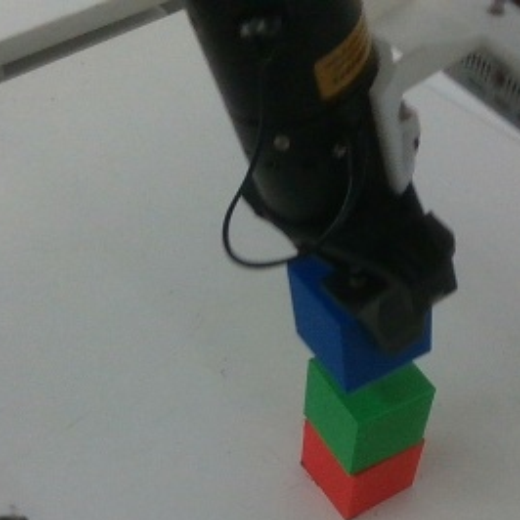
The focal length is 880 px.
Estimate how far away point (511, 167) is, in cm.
74.1
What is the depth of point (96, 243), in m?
0.668
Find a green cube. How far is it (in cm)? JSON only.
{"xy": [370, 421], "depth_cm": 46.1}
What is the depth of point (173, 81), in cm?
79.4
